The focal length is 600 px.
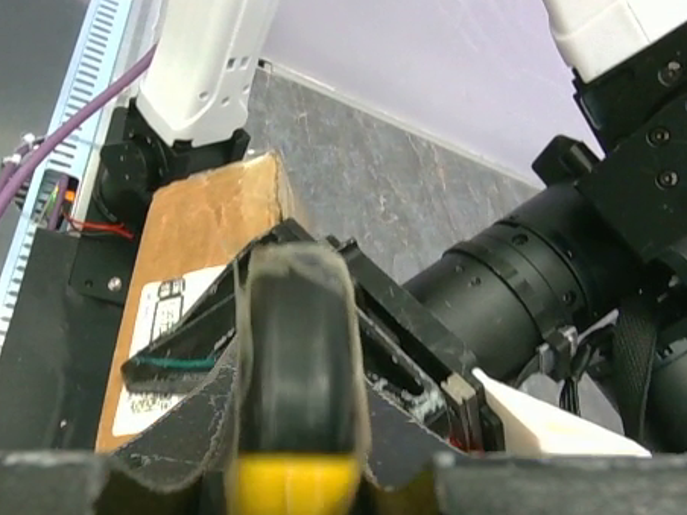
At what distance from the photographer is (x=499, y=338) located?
0.218m

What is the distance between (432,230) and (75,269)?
0.429 metres

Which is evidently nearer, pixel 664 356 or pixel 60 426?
pixel 664 356

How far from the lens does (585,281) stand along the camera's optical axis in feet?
0.748

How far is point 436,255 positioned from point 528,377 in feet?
1.660

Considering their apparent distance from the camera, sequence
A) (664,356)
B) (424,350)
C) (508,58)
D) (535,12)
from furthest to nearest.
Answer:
(508,58)
(535,12)
(664,356)
(424,350)

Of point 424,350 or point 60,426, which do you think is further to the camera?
point 60,426

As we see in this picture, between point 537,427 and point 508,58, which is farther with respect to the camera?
point 508,58

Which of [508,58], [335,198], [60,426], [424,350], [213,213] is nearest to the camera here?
[424,350]

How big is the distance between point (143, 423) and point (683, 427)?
0.628 ft

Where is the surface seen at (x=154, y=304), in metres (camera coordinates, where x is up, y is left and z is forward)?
(-0.020, 0.079, 0.244)

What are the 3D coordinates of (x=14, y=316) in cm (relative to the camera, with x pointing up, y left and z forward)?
(-4.5, 24.8, 42.8)

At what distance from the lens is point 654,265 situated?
0.225m

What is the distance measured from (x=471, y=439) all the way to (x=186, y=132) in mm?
278

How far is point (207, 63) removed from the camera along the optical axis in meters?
0.344

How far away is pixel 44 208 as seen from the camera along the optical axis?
18.92 inches

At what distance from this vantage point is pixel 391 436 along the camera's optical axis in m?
0.086

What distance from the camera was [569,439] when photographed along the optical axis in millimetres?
163

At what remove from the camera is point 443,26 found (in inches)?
29.30

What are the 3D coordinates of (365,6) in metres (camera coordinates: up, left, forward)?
(0.301, -0.026, 0.719)

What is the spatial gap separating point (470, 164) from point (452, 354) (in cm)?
68.9

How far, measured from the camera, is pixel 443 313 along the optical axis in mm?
217

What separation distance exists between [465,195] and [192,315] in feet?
2.101
